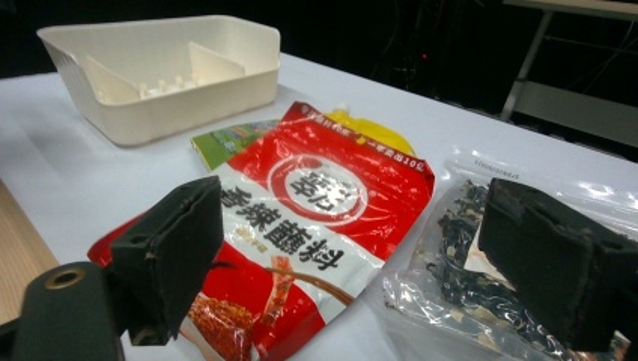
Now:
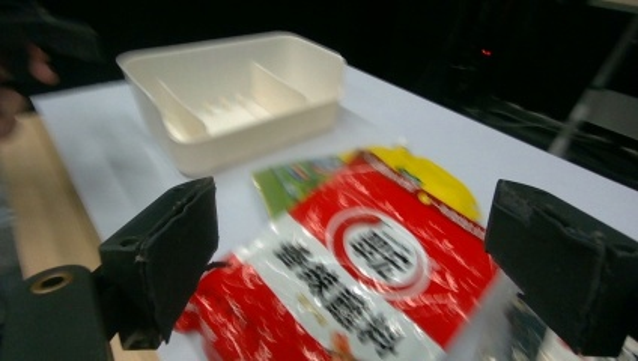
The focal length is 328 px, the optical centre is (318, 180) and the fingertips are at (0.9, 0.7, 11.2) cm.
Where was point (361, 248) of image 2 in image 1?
[301, 187]
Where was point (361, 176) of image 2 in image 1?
[299, 127]
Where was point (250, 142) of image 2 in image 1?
[188, 109]
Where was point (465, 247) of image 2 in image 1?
[402, 177]
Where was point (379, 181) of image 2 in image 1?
[316, 129]
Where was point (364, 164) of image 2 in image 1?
[301, 116]
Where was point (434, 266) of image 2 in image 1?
[371, 195]
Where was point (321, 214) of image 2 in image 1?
[260, 162]
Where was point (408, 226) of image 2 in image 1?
[346, 164]
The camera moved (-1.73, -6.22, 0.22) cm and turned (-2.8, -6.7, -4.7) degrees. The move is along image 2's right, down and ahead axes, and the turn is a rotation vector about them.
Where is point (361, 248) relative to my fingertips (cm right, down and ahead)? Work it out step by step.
Match in image 1: (301, 187)
Lens distortion: small
With the camera's turn undone = (301, 187) rotated by (2.8, 6.7, 4.7) degrees = (340, 171)
Shift in y = 171 - 248 = -77 px
Pixels from centre = 171 - 180 = -9 px
Depth = (focal length × move down - pixels from centre × move ahead) / shift = (328 × (-6.22) - (-9) × 0.22) / (-77) = (-2040.16 - (-1.98)) / (-77) = -2038.18 / (-77) = 26.5 cm
Right of the camera = (x - centre x) × depth / focal length = (361 - 318) × 26.5 / 328 = 3.5 cm
Down from the camera = (y - centre y) × depth / focal length = (248 - 180) × 26.5 / 328 = 5.5 cm
From the fingertips = (right, down, depth) - fingertips = (3.5, 5.5, 26.5) - (0.9, 0.7, 11.2) = (2.6, 4.8, 15.3) cm
If I closed now, would that point be between the fingertips? no
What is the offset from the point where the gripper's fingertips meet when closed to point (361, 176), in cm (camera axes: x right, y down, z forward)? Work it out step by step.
Match in image 1: (299, 127)
Lens distortion: small
With the camera's turn undone = (299, 127) rotated by (2.8, 6.7, 4.7) degrees = (342, 111)
Shift in y = 111 - 176 = -65 px
Pixels from centre = 111 - 180 = -69 px
Depth = (focal length × move down - pixels from centre × move ahead) / shift = (328 × (-6.22) - (-69) × 0.22) / (-65) = (-2040.16 - (-15.18)) / (-65) = -2024.98 / (-65) = 31.2 cm
Right of the camera = (x - centre x) × depth / focal length = (361 - 318) × 31.2 / 328 = 4.1 cm
Down from the camera = (y - centre y) × depth / focal length = (176 - 180) × 31.2 / 328 = -0.4 cm
From the fingertips = (right, down, depth) - fingertips = (4.1, -0.4, 31.2) - (0.9, 0.7, 11.2) = (3.2, -1.1, 20.0) cm
If I closed now, would that point be between the fingertips? no
